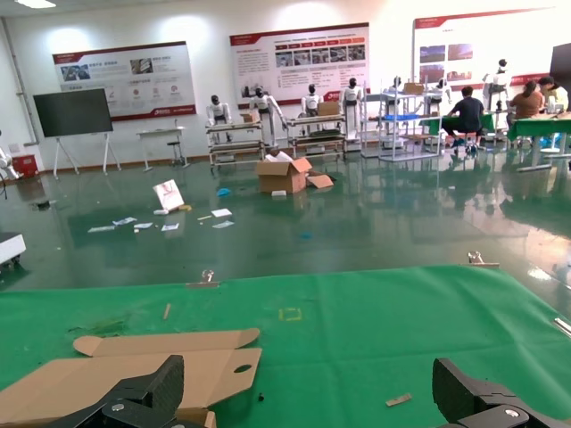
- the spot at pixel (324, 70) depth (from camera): 22.3 feet
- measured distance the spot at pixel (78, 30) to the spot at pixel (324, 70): 14.7 feet
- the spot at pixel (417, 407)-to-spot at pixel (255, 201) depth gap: 12.5 feet
